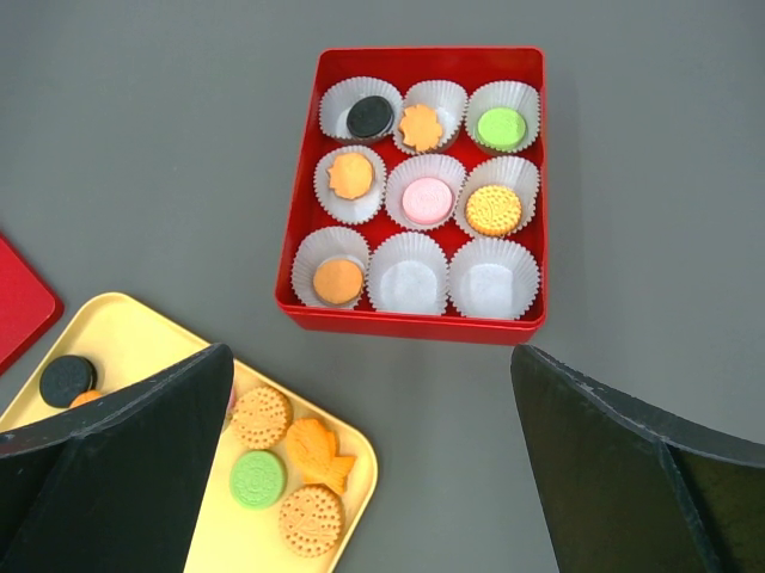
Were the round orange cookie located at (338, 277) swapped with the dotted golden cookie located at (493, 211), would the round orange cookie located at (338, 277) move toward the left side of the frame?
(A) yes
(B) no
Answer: B
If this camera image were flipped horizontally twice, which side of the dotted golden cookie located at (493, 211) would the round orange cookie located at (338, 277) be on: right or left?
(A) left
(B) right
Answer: A
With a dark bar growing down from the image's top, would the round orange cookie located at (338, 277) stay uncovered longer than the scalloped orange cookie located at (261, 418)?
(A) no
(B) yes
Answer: A
